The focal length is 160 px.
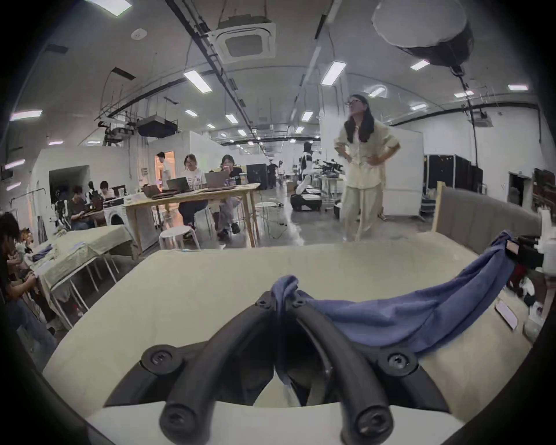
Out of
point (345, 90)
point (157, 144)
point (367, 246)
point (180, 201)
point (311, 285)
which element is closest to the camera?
point (311, 285)

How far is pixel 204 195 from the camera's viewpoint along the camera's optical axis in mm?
1501

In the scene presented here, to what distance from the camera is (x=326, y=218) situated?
3.002 m

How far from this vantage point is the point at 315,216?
313.6cm

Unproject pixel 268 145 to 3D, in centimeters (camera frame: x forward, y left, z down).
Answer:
(717.9, 47.3, -364.0)

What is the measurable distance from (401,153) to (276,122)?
6.635m

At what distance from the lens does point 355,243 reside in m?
0.868

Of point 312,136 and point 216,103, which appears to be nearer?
point 216,103

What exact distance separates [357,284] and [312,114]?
23.240 feet

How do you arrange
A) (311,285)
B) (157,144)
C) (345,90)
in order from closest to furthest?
(311,285) < (345,90) < (157,144)

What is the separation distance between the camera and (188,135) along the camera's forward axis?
5.218 metres

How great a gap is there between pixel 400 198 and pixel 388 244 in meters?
2.534

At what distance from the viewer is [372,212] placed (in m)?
1.238

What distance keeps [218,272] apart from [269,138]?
25.105ft

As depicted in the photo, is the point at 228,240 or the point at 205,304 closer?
the point at 205,304

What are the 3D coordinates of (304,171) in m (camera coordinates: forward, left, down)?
(3.447, -0.555, -1.122)

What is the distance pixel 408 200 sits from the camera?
2.567 metres

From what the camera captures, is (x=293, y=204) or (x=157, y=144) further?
(x=157, y=144)

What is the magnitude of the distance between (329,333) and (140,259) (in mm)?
2458

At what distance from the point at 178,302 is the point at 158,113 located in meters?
7.340

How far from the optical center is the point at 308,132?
21.779 ft

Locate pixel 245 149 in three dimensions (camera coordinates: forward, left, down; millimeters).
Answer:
(7303, 1591, -3495)

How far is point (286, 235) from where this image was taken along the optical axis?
2.338m
